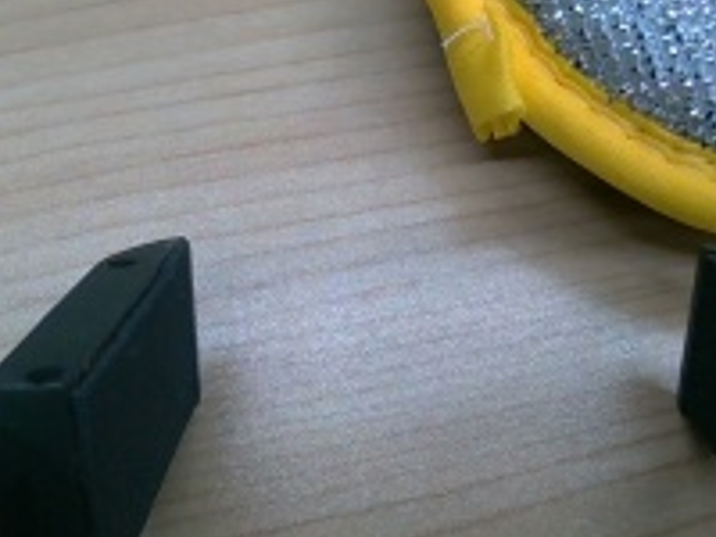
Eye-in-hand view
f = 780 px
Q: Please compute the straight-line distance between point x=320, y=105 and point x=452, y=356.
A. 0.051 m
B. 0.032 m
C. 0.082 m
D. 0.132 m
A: A
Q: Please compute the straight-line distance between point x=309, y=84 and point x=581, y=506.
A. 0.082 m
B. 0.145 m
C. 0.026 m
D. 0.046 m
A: A
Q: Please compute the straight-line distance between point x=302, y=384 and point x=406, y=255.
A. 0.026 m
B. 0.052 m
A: A
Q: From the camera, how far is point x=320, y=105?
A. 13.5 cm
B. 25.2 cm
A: A
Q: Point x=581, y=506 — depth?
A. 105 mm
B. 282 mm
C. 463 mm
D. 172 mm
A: A
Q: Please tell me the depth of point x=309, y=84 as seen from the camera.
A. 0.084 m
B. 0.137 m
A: B
